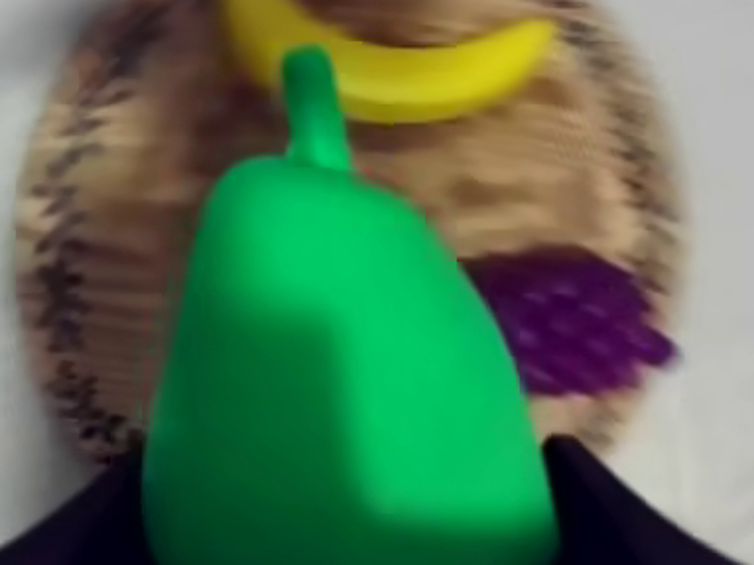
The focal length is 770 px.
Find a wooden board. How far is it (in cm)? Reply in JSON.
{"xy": [65, 290], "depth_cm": 29.2}
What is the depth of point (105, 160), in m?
0.292
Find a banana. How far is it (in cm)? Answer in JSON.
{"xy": [390, 62], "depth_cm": 28.8}
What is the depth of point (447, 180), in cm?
33.4
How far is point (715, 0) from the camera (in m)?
0.362
